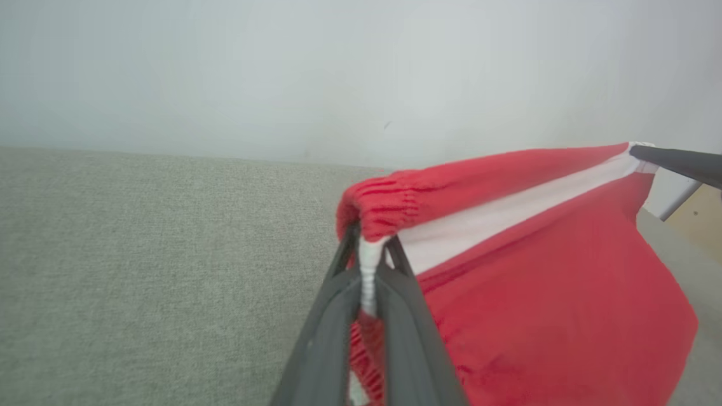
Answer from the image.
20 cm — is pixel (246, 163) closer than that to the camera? No
